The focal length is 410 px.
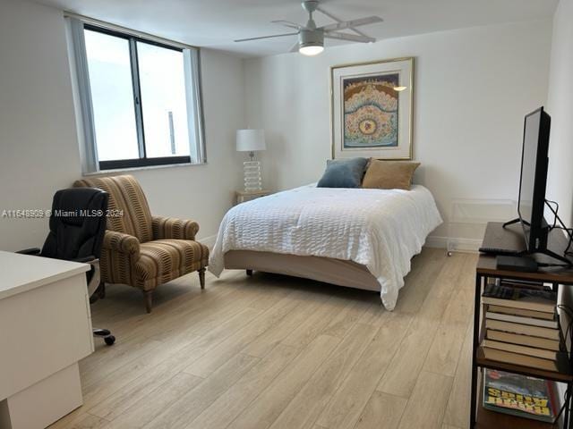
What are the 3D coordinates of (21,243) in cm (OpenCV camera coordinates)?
(-197, 22, 309)

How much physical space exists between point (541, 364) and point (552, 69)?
10.3ft

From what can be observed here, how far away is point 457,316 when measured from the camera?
2.83 meters

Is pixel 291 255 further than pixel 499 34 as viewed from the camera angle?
No

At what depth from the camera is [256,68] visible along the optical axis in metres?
5.37

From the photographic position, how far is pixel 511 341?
5.14 ft

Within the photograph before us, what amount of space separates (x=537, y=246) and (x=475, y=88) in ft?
10.4

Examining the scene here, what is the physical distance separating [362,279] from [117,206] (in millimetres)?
2033

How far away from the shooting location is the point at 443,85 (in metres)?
4.36

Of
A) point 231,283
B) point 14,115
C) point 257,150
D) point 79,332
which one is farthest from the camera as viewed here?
point 257,150

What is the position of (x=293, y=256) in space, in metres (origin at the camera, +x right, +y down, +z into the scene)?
(0.05, 0.33, 3.31)

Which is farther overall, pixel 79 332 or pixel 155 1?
pixel 155 1

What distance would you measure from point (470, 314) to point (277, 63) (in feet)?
12.3

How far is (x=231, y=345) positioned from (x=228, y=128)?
3338mm

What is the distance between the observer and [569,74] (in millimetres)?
2463

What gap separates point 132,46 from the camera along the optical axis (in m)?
4.01

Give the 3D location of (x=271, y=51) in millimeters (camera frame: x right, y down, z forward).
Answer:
(-176, -1947, 4941)

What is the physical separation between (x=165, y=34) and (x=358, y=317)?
3.25 meters

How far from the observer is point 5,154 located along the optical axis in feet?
9.70

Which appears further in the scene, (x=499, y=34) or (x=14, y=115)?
(x=499, y=34)

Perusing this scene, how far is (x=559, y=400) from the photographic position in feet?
5.79

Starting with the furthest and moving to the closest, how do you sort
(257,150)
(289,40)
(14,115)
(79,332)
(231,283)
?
1. (257,150)
2. (289,40)
3. (231,283)
4. (14,115)
5. (79,332)

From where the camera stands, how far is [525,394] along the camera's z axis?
66.5 inches
